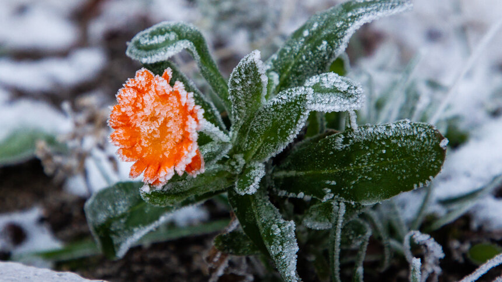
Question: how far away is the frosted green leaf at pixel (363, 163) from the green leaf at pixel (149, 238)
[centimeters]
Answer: 12.0 centimeters

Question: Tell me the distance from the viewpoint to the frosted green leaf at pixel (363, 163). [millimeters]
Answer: 202 millimeters

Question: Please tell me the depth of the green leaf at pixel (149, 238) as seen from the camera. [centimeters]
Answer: 28.1 centimeters

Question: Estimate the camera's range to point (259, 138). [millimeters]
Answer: 208 millimeters

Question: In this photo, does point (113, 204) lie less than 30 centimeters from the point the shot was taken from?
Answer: yep

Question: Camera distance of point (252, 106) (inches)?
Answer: 8.2 inches

